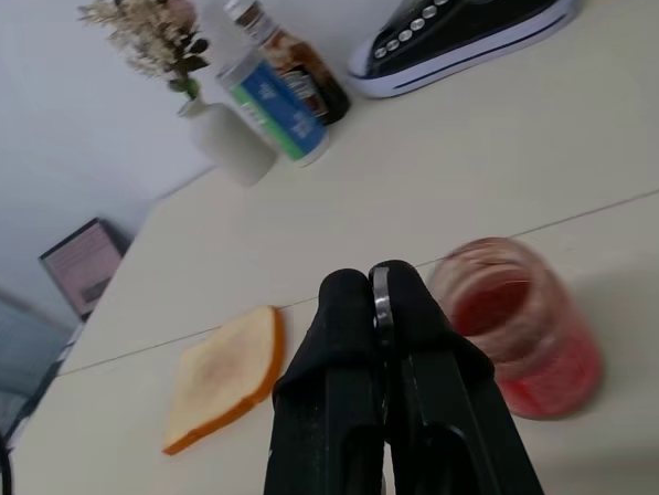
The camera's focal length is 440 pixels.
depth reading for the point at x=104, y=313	28.0 inches
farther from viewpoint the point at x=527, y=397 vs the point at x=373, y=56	The point at x=373, y=56
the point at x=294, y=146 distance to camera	21.6 inches
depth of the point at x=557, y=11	15.6 inches
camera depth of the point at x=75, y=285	45.2 inches
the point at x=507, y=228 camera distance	11.9 inches
